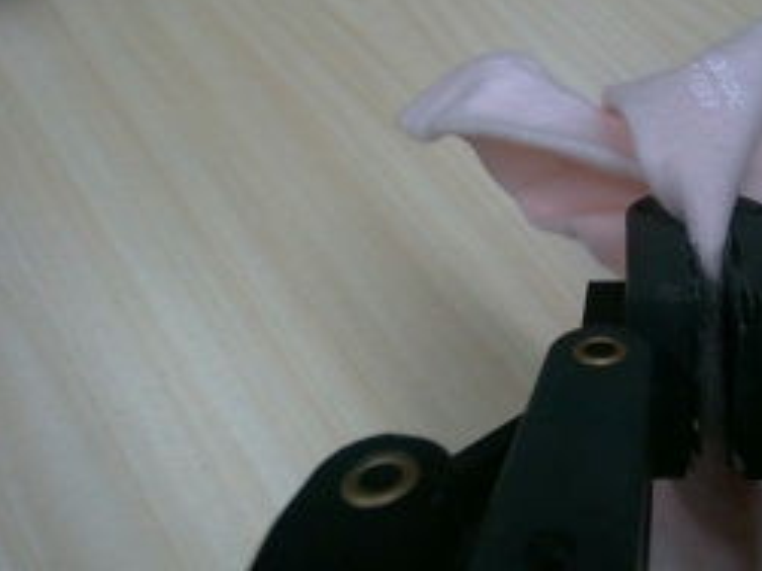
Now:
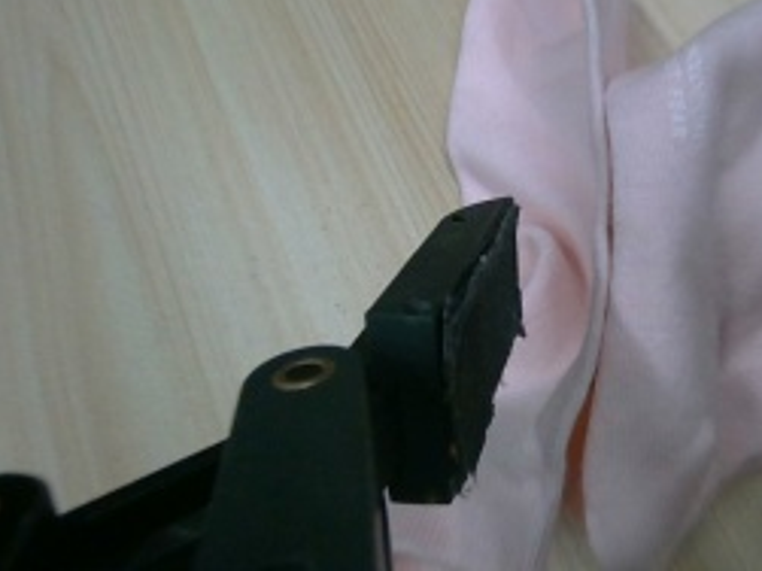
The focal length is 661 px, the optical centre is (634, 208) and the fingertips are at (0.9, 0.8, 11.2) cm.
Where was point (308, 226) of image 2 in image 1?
[205, 344]
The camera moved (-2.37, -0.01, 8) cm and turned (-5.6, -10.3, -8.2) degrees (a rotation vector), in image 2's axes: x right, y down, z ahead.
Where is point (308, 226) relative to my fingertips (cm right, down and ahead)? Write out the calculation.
Match in image 1: (205, 344)
Lens distortion: too large to triangulate
Depth by eye: about 16.6 cm
Right of the camera = (x - centre x) * depth / focal length = (308 - 634) * 16.6 / 661 = -8.2 cm
Down from the camera = (y - centre y) * depth / focal length = (226 - 208) * 16.6 / 661 = 0.5 cm
Offset = (right, down, depth) - fingertips = (-8.2, 0.5, 16.6) - (0.9, 0.8, 11.2) = (-9.1, -0.3, 5.4) cm
Between the fingers? no
